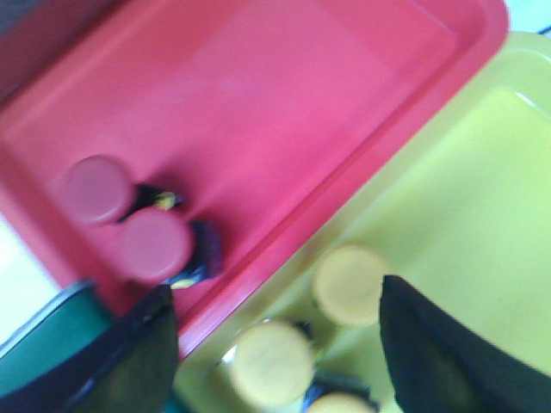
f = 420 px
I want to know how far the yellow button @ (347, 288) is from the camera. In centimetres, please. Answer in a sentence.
It's roughly 20.0 cm from the lens.
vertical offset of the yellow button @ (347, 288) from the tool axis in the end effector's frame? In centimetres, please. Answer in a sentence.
The gripper should go 4.0 cm down.
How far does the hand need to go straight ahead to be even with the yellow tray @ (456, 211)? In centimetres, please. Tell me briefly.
15.5 cm forward.
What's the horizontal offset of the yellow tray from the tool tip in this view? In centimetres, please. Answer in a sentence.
I'd say 11.3 cm right.
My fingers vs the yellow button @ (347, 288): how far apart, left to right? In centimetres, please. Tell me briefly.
Estimate: 3.1 cm right.
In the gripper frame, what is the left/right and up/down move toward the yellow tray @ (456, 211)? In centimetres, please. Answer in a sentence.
The gripper should go 11.3 cm right and 3.3 cm down.
